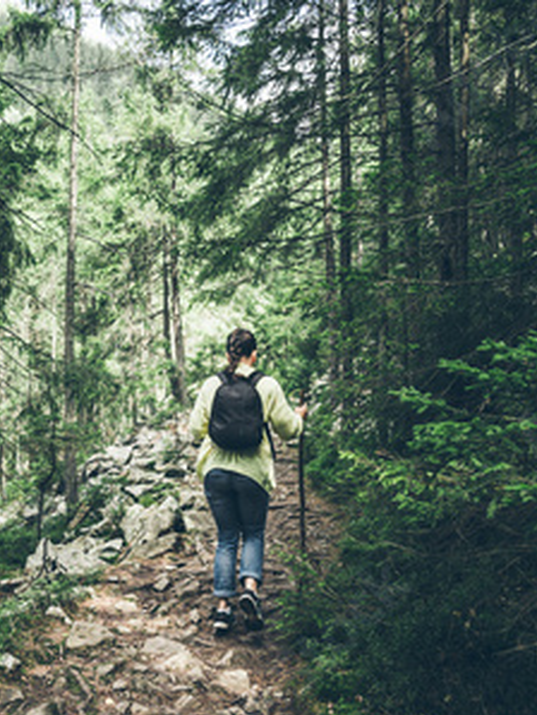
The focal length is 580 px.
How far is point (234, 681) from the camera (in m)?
4.738
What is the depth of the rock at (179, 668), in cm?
498.0
